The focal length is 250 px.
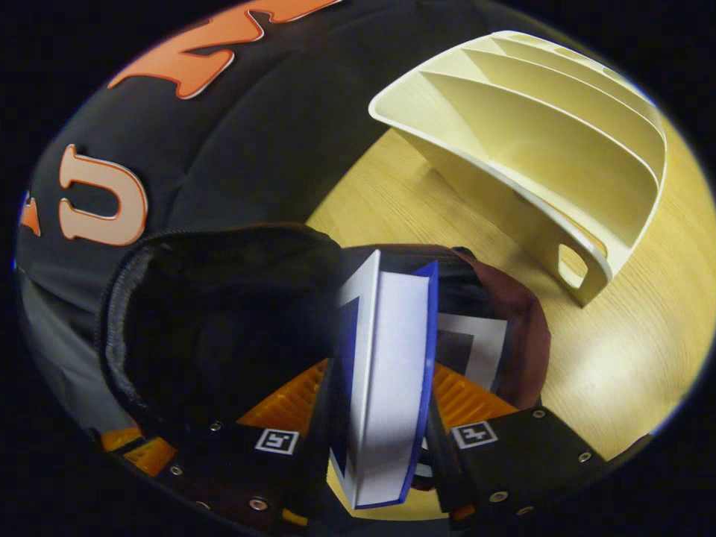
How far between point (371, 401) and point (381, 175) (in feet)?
1.447

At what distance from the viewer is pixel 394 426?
81mm

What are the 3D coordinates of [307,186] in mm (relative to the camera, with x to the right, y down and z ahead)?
(-115, -214, 511)

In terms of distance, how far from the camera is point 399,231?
1.165 feet

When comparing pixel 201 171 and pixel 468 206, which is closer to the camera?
pixel 468 206

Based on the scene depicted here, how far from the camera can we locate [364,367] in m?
0.092

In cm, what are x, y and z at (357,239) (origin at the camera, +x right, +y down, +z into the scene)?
(-0.1, -5.7, 41.9)

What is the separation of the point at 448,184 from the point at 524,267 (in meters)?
0.174

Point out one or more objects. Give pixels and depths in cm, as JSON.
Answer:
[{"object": "blue-covered book", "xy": [392, 328], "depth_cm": 9.7}, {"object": "white slotted bookshelf", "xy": [542, 150], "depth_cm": 16.0}]

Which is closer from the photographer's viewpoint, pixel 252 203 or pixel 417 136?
pixel 417 136

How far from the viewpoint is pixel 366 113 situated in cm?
40.4

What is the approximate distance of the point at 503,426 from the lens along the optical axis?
0.053m

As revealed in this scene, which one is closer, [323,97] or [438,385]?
[438,385]

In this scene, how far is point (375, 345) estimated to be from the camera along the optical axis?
0.305 feet

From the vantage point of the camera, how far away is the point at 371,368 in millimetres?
89

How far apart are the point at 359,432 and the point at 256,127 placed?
1.574 feet

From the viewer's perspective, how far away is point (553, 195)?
0.194 metres

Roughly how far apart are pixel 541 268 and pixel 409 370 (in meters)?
0.203
